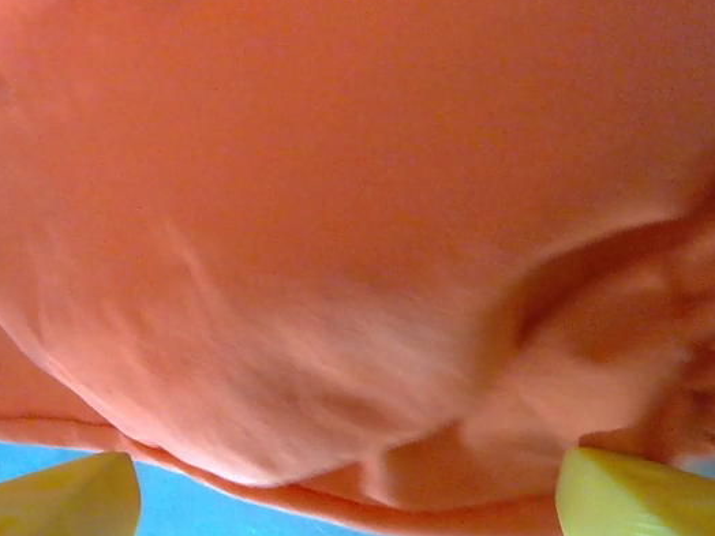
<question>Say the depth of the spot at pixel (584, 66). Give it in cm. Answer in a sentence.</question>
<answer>From where the picture was taken, the spot at pixel (584, 66) is about 8.7 cm away.</answer>
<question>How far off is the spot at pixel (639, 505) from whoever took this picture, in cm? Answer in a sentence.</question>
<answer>Seen from the camera, the spot at pixel (639, 505) lies at a depth of 7.0 cm.</answer>
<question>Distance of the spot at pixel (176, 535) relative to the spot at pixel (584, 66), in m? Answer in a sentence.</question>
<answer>The straight-line distance between the spot at pixel (584, 66) and the spot at pixel (176, 535) is 0.199 m.</answer>
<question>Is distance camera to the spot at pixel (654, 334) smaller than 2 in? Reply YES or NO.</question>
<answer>NO</answer>
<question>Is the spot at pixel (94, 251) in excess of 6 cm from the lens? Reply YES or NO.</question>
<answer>YES</answer>
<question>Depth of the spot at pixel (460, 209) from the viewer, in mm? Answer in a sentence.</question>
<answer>The range from the camera to the spot at pixel (460, 209) is 97 mm.</answer>
